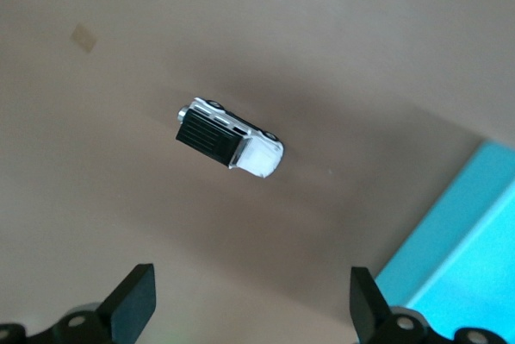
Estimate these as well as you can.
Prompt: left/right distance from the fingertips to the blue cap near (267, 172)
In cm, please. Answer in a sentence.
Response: I don't see the blue cap anywhere in the frame.

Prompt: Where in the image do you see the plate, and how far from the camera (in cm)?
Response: The camera can't see the plate from here.

